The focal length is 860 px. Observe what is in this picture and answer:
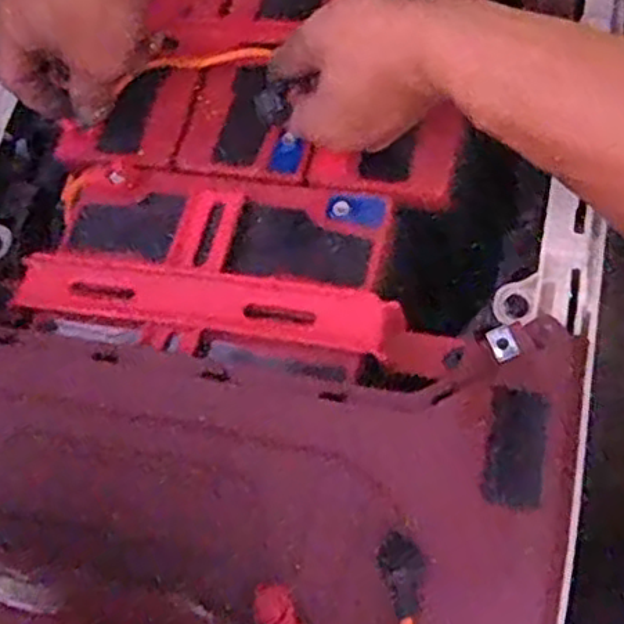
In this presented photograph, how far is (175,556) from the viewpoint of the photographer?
373mm

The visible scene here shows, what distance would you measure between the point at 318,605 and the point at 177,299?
16.6cm

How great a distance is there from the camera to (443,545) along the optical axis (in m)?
0.358

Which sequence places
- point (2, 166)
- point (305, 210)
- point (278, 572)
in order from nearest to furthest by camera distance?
point (278, 572) → point (305, 210) → point (2, 166)

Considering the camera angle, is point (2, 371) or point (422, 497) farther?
point (2, 371)

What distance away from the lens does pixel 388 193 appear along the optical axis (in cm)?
44.7

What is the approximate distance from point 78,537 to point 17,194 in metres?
0.244

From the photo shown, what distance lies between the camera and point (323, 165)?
1.496ft

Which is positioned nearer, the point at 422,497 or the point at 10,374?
the point at 422,497

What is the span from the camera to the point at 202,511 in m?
0.378

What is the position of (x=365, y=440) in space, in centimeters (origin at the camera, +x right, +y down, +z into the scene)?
(2.4, 5.6, 37.8)

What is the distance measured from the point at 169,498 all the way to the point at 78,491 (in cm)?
4.4

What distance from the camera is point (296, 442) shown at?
1.255 ft

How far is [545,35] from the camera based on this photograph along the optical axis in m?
0.350

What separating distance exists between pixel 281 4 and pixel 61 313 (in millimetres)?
220

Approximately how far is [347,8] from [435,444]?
7.94 inches

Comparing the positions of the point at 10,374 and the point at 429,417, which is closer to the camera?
the point at 429,417

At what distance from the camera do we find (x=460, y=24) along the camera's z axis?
36.1 cm

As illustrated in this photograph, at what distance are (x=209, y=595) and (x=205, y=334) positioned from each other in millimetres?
123

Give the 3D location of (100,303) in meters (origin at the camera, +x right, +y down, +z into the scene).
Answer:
(-0.109, -0.005, 0.450)

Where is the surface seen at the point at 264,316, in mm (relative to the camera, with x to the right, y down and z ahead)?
(-23, 2, 425)

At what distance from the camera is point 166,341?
1.405ft

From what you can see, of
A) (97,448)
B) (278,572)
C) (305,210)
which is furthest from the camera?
(305,210)
